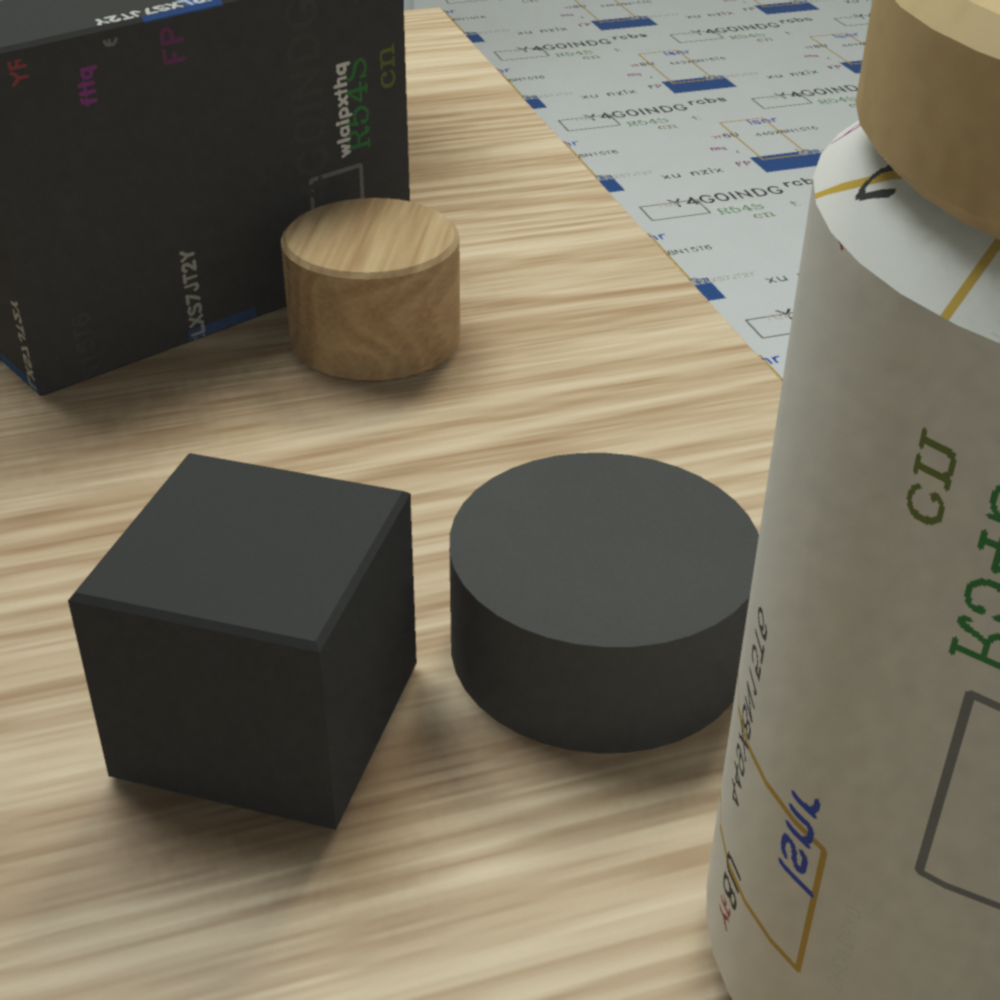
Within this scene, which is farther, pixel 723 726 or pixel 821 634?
pixel 723 726

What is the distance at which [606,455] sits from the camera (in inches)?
9.04

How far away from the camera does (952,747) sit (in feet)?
0.390

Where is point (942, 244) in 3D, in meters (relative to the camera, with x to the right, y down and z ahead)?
(0.033, -0.019, 0.104)

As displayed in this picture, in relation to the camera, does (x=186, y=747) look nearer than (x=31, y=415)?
Yes

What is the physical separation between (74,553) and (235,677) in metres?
0.075

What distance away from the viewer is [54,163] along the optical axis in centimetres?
26.0

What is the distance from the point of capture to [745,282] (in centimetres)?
161.8

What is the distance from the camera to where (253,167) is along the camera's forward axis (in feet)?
0.951

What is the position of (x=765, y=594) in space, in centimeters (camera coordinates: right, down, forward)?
(2.7, 0.9, 13.9)

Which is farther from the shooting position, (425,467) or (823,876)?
(425,467)

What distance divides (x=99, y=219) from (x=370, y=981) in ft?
0.536

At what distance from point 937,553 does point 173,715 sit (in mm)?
113

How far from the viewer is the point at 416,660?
0.717 feet

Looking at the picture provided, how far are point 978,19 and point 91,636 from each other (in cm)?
13.3

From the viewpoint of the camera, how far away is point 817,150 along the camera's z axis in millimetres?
1937

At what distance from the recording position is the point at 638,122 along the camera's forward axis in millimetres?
2015
